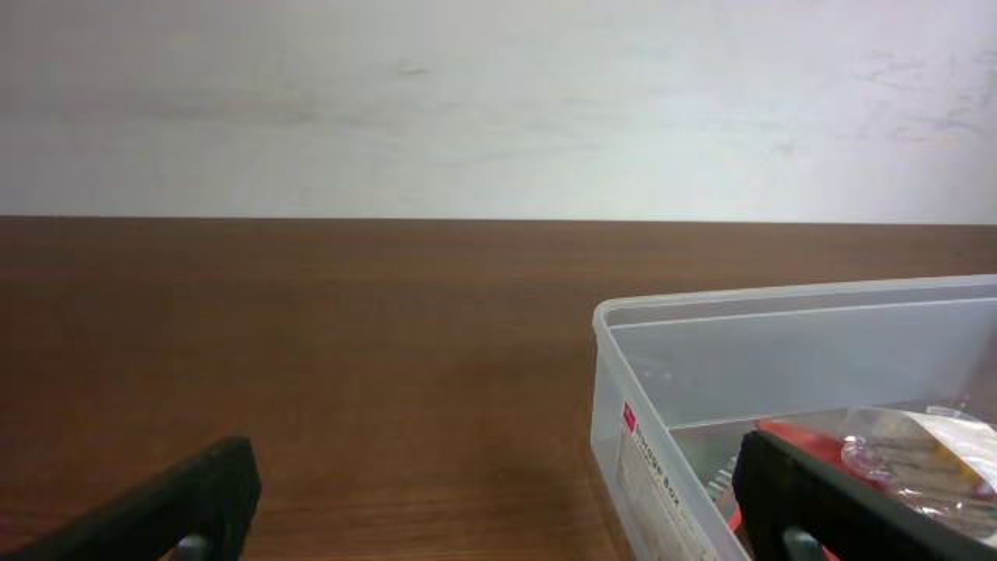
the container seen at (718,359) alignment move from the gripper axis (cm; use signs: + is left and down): -13.6, 10.8
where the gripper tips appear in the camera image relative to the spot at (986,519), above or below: above
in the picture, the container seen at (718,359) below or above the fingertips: above
